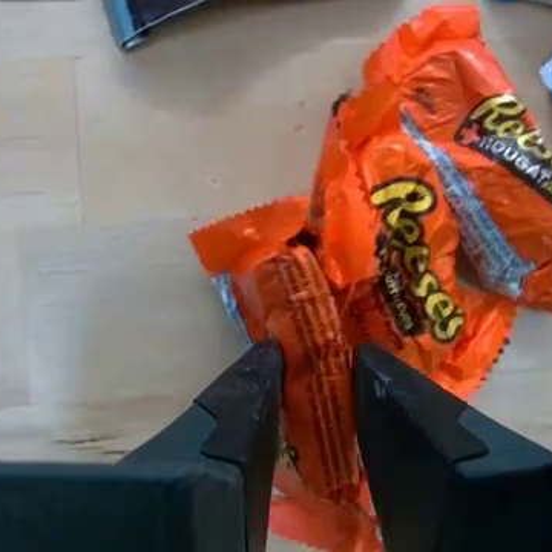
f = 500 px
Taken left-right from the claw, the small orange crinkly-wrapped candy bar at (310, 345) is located 0.1in to the left.
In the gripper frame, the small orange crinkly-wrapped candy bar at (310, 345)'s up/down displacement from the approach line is 0.3in up.
